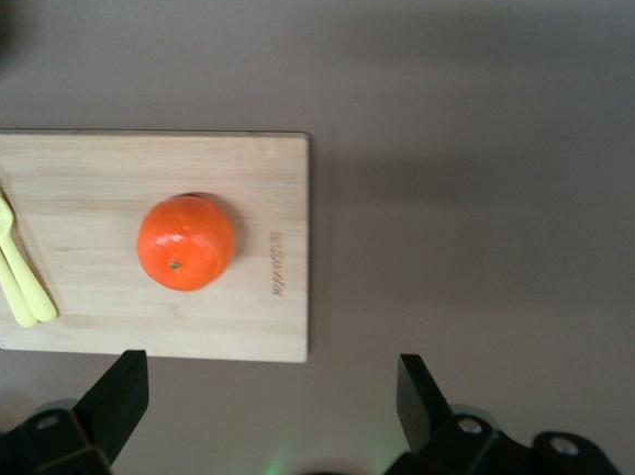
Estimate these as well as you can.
How wide does the orange measure? No need to be exact. Just about 7 centimeters.
If you measured straight from the orange located at [185, 245] to the cutting board located at [80, 190] with a ruler, what would you get? No need to be exact. Just about 12 centimeters.
